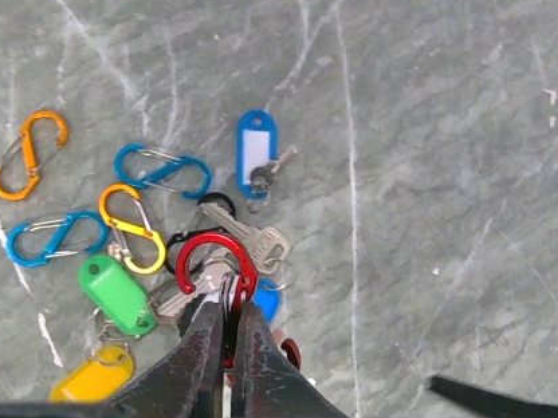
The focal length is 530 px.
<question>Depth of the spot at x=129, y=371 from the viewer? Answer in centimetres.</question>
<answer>26.8 cm.</answer>
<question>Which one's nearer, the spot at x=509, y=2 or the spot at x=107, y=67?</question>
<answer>The spot at x=107, y=67.</answer>
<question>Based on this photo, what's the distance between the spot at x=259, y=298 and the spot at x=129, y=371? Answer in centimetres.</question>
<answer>7.9 cm.</answer>
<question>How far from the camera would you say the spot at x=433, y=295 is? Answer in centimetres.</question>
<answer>30.4 cm.</answer>
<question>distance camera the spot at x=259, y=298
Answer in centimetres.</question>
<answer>28.1 cm.</answer>
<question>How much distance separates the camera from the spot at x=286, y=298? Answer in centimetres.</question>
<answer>28.9 cm.</answer>
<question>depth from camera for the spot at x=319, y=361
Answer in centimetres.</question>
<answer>28.9 cm.</answer>
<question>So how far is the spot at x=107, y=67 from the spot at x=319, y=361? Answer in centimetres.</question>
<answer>19.8 cm.</answer>
